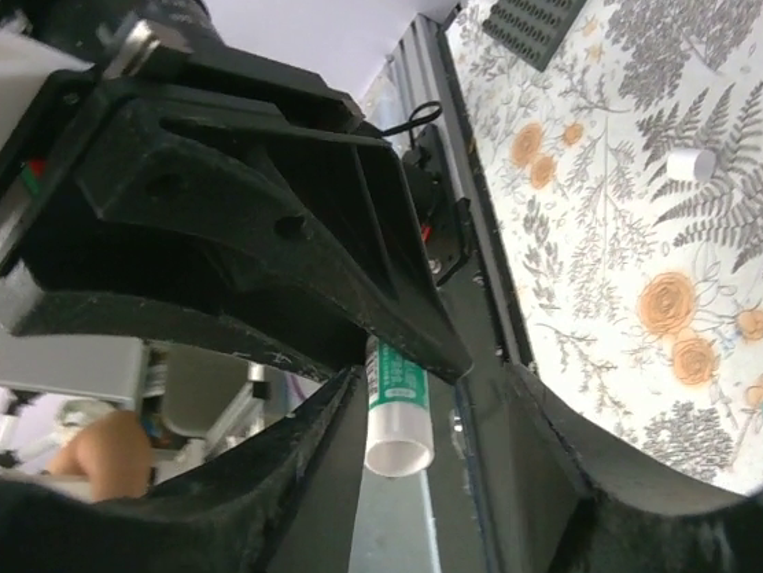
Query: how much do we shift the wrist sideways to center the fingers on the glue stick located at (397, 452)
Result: left 1.0 cm
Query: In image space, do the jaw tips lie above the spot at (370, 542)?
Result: yes
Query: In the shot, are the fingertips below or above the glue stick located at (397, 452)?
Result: above
